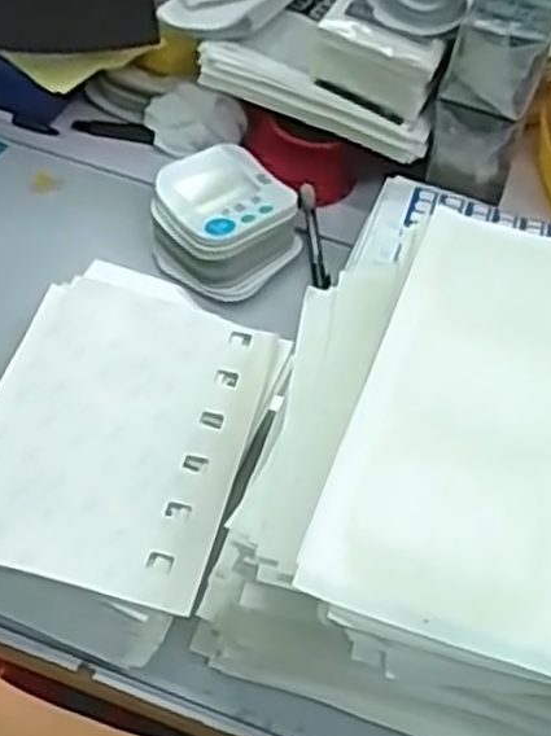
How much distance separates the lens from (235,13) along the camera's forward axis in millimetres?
757

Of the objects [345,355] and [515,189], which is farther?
[515,189]

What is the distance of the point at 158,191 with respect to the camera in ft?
2.405

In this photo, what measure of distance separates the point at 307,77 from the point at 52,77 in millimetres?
198

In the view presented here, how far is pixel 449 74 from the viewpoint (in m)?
0.704

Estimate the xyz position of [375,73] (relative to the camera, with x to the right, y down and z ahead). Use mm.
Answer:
(73, -213, 711)

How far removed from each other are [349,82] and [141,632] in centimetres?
43.4

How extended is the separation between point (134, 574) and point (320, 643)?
4.85 inches

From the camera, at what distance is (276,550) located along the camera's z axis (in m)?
0.453

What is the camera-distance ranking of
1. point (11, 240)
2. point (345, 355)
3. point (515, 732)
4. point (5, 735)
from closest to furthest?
point (5, 735)
point (515, 732)
point (345, 355)
point (11, 240)

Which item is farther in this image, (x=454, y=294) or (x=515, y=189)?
(x=515, y=189)

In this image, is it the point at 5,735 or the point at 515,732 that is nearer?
the point at 5,735

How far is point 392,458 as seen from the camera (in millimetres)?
440

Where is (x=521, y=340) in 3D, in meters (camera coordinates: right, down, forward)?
(0.126, -0.013, 0.479)

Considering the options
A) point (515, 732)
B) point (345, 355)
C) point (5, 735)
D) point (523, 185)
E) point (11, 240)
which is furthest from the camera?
point (523, 185)

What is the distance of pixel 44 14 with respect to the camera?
80.4cm

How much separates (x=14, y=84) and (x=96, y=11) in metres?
0.090

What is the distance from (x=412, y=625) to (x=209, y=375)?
27.5 centimetres

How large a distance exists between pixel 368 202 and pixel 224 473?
0.303 m

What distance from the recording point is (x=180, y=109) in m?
0.798

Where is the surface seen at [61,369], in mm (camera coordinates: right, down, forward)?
(-141, 2, 612)

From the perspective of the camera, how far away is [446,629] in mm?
380

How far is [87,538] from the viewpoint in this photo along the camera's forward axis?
0.529 metres
